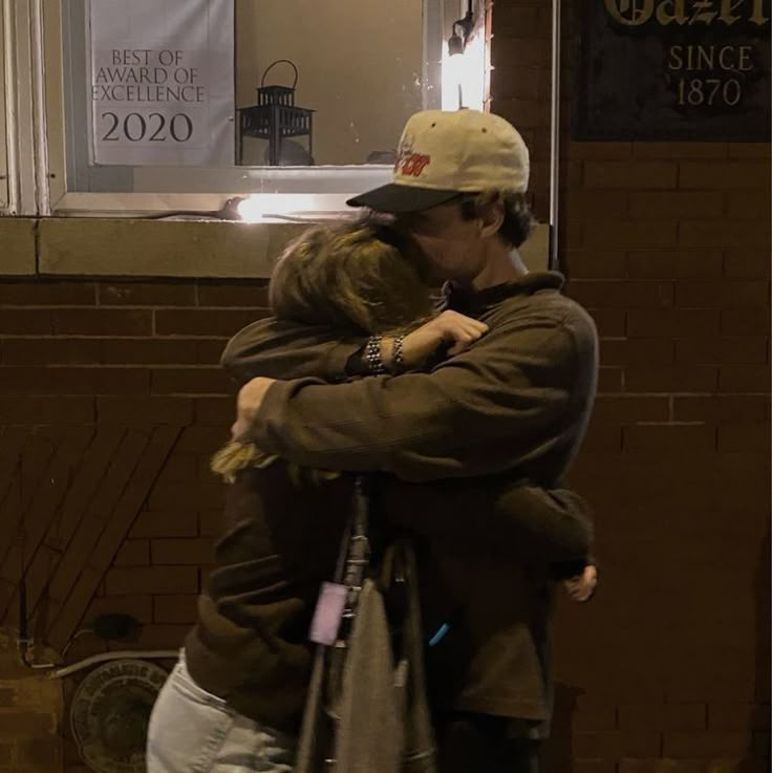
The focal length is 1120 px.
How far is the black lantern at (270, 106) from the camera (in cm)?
331.2
